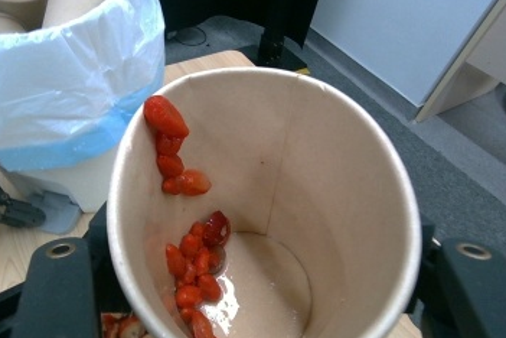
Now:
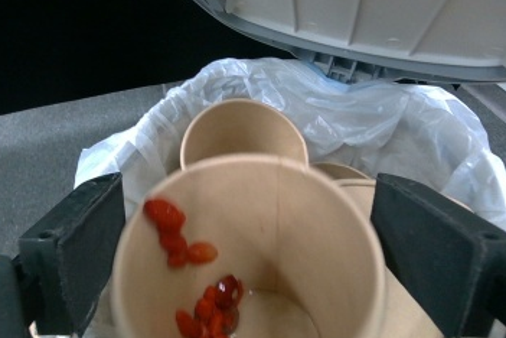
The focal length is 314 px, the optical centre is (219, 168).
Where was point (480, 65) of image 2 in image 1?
out of view
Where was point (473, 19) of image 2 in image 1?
out of view
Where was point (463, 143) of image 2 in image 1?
out of view
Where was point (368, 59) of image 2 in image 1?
out of view
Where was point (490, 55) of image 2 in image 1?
out of view
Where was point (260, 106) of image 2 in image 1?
out of view
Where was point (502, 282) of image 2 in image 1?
on the gripper
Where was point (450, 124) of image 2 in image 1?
out of view
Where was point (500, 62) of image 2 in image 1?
out of view
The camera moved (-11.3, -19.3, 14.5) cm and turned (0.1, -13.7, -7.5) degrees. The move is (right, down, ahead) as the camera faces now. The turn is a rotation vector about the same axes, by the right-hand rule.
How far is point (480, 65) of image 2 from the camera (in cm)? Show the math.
Match in image 1: out of view, so can't triangulate
Depth by eye ≈ 15.5 cm
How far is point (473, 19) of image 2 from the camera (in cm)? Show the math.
Match in image 1: out of view, so can't triangulate
Depth by eye ≈ 13.0 cm
